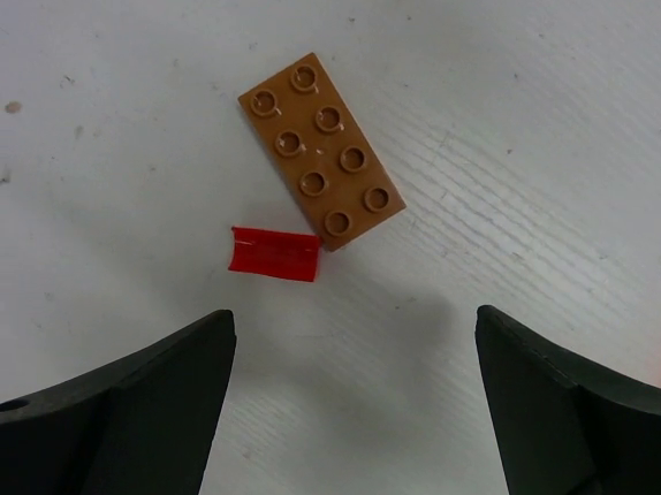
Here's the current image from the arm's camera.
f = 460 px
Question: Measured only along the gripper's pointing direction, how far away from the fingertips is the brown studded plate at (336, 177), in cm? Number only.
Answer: 4.2

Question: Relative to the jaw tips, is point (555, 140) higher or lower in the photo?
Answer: higher

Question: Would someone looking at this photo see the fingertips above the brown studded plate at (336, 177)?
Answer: no

